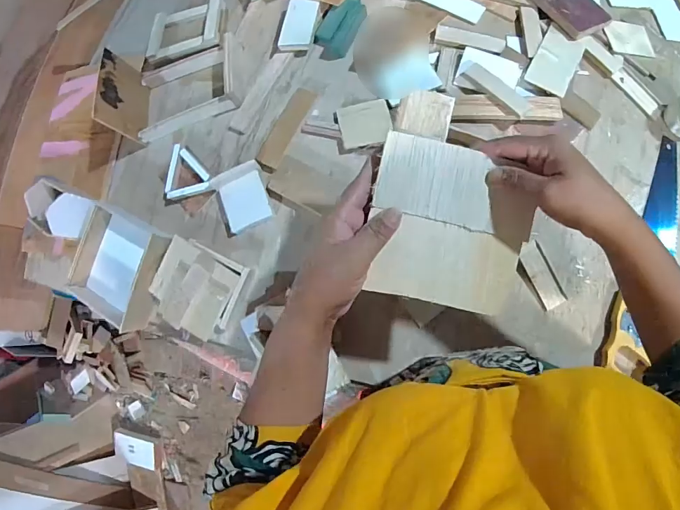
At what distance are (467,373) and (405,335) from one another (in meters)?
0.179

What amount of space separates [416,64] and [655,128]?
0.379 metres

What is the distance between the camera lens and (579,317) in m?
0.517

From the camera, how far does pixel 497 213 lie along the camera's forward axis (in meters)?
0.343

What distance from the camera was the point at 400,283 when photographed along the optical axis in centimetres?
35.9

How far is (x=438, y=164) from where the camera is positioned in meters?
0.343

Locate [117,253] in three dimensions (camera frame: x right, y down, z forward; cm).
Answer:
(-35.5, -1.7, 62.5)

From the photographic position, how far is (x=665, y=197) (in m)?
0.512

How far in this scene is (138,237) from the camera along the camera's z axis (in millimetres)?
624

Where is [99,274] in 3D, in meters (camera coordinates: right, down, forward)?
(-0.391, 0.015, 0.622)

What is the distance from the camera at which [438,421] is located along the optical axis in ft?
0.876

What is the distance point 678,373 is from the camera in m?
0.273

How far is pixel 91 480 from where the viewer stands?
4.116 ft

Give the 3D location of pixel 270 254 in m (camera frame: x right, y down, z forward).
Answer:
(-0.096, -0.002, 0.594)

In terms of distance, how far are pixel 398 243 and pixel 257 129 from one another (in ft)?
1.171
